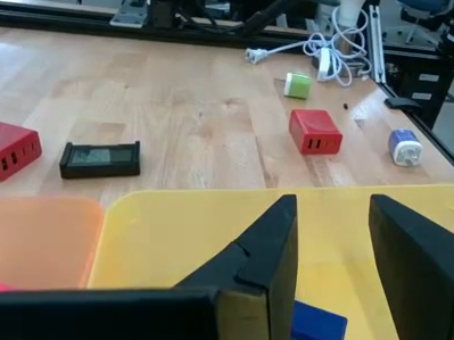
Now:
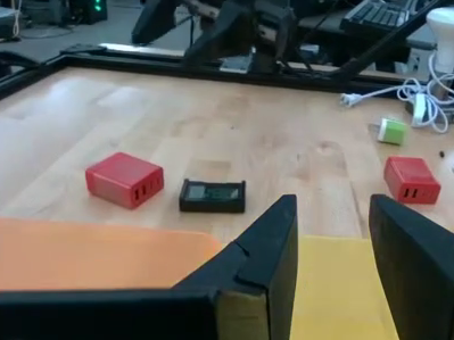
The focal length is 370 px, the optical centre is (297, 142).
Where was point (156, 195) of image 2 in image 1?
[32, 162]
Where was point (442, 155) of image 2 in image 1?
[345, 107]
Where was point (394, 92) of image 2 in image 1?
[300, 47]
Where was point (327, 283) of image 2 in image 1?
[226, 236]
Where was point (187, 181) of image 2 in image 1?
[70, 145]
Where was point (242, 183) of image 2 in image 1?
[136, 144]
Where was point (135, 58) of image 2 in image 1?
[1, 9]
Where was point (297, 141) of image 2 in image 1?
[199, 98]
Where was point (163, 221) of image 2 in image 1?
[42, 190]
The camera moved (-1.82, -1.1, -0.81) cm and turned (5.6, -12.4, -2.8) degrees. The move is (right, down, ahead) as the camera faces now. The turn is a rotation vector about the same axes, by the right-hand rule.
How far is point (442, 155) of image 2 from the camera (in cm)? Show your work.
In image 1: (345, 107)
Lens distortion: small
Without the rotation = (345, 107) rotated by (-5.6, 12.4, 2.8) degrees = (431, 147)
Parallax in x = 431 - 442 = -11 px
Pixels from centre = 431 - 297 = 134 px
Depth = (focal length · move right - pixels from centre · move ahead) / parallax = (370 · (-1.82) - 134 · (-0.81)) / (-11) = (-673.4 - (-108.54)) / (-11) = -564.86 / (-11) = 51.4 cm
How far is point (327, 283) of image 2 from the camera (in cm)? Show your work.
In image 1: (226, 236)
Lens distortion: small
Without the rotation = (226, 236) rotated by (-5.6, 12.4, 2.8) degrees = (301, 272)
Parallax in x = 301 - 327 = -26 px
Pixels from centre = 301 - 297 = 4 px
Depth = (focal length · move right - pixels from centre · move ahead) / parallax = (370 · (-1.82) - 4 · (-0.81)) / (-26) = (-673.4 - (-3.24)) / (-26) = -670.16 / (-26) = 25.8 cm
